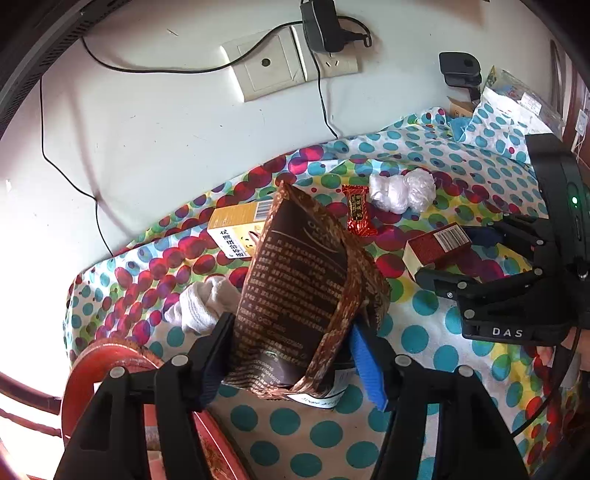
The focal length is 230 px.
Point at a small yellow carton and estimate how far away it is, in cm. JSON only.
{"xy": [234, 227], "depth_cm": 20.4}
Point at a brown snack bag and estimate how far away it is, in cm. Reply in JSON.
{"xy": [310, 277], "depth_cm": 9.4}
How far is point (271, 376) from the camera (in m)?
0.09
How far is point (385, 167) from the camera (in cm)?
25.9
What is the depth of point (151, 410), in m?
0.15
